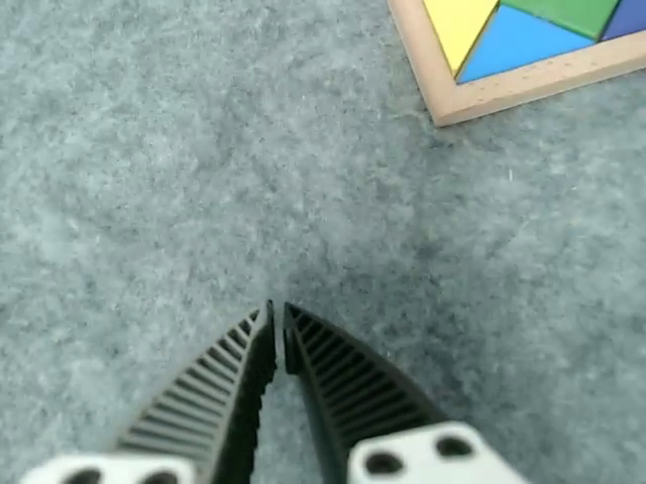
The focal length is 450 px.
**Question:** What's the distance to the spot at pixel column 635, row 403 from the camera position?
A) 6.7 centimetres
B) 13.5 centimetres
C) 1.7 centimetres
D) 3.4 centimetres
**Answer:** B) 13.5 centimetres

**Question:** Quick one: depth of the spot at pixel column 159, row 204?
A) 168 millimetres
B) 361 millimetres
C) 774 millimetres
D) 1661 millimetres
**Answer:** A) 168 millimetres

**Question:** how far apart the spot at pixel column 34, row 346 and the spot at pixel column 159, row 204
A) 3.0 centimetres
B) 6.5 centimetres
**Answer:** B) 6.5 centimetres

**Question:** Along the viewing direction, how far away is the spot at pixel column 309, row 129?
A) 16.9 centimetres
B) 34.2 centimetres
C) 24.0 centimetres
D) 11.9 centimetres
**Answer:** A) 16.9 centimetres

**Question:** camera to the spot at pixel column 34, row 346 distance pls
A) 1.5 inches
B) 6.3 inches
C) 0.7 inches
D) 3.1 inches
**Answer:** B) 6.3 inches

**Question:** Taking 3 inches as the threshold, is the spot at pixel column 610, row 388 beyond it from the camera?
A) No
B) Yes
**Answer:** B) Yes

